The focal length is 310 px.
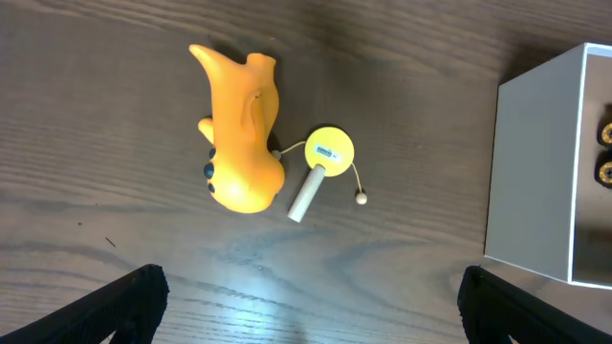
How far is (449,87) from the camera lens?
335mm

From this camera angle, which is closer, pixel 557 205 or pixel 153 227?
pixel 557 205

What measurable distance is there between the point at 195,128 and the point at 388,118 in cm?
20.1

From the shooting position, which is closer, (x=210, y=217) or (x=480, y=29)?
(x=210, y=217)

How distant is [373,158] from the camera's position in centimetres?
32.5

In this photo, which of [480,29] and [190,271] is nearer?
[190,271]

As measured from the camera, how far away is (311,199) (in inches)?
12.10

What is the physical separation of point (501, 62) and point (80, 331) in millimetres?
411

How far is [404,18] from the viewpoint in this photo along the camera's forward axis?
337 mm

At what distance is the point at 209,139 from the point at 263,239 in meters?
0.113

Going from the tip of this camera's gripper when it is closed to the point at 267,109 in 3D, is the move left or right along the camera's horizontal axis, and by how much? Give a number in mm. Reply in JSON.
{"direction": "left", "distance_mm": 35}

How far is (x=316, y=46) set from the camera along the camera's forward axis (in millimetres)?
330

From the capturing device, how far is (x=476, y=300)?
84 mm

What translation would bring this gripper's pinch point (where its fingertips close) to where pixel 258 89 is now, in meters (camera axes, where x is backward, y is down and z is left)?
(-0.167, -0.104, 0.041)

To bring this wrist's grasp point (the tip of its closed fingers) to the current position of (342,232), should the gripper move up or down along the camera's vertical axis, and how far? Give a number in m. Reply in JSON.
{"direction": "down", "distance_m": 0.028}

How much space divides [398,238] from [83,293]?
0.317 m

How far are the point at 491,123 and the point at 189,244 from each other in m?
0.343

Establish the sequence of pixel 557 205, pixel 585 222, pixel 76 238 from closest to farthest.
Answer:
1. pixel 557 205
2. pixel 76 238
3. pixel 585 222

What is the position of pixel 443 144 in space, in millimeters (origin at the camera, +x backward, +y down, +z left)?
(-331, -30, -144)

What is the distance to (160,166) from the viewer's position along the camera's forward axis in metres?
0.312

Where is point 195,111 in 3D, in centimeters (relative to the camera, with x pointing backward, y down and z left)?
(-31.8, -6.3, 11.6)

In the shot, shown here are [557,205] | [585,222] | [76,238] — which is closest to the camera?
[557,205]

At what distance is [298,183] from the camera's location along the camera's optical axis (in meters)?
0.319

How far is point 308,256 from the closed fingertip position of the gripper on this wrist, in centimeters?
22.6

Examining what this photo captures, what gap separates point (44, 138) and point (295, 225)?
266 mm

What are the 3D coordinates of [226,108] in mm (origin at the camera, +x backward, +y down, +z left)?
(-259, -53, 69)

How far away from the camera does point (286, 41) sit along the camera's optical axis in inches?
12.91
